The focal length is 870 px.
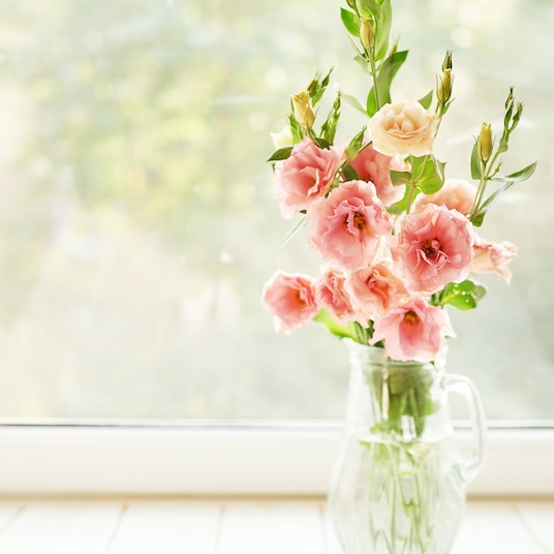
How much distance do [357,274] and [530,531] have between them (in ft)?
1.64

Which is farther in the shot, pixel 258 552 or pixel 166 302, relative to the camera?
pixel 166 302

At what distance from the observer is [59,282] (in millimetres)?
1306

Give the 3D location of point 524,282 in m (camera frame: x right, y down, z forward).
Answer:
(0.37, 0.01, 1.30)

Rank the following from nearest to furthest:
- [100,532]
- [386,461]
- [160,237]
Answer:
[386,461], [100,532], [160,237]

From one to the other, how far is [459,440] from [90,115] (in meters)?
0.72

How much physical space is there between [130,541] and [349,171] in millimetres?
548

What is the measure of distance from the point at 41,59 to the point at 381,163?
2.10ft

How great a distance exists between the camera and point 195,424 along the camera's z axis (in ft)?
4.22

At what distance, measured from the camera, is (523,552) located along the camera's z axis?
1.05 meters

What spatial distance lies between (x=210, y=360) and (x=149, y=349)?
3.7 inches

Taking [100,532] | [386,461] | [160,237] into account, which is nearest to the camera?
[386,461]

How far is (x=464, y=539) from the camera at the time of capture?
42.9 inches

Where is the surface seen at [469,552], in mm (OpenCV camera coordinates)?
(235, 335, 1048)

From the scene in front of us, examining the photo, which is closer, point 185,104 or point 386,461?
point 386,461

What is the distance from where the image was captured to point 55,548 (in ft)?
3.45

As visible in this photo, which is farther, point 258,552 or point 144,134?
point 144,134

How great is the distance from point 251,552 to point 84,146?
632mm

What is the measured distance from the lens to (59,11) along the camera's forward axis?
4.15 ft

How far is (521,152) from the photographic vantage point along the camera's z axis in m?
1.28

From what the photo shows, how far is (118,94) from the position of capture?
4.19 feet

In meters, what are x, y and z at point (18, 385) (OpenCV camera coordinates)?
(-0.39, 0.16, 1.31)

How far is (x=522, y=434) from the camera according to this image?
1.26 m
